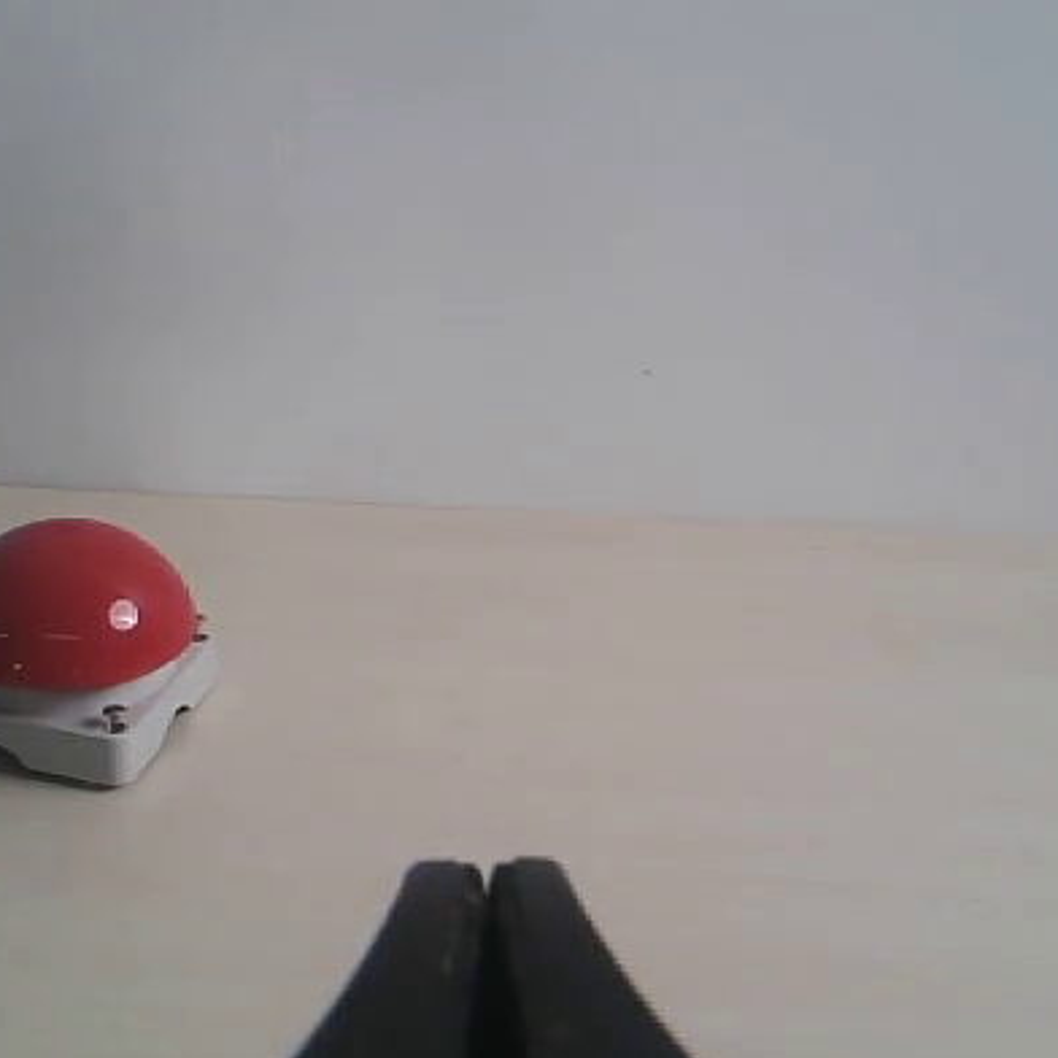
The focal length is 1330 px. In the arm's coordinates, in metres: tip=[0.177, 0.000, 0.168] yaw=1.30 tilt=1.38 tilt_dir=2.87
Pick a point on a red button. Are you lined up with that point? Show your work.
Red button: at (66, 600)
Spot straight below the gripper: below the picture
Gap right in the picture ≈ -0.135 m
Gap up in the picture ≈ 0.303 m
Picture right, in the arm's axes = (cos(yaw), sin(yaw)) = (cos(1.30), sin(1.30)) = (0.267, 0.964)
Picture up, in the arm's axes = (-sin(yaw), cos(yaw)) = (-0.964, 0.267)
Move = gap right × picture right + gap up × picture up = -0.135 × (0.267, 0.964) + 0.303 × (-0.964, 0.267) = (-0.328, -0.049) m
Target = tip + move = (0.177, 0.000) + (-0.328, -0.049) = (-0.151, -0.049) m
Length of the move = √((-0.328)² + (-0.049)²) = 0.332 m
Lined up (within 0.02 m)? 0.332 ≥ 0.02, so no
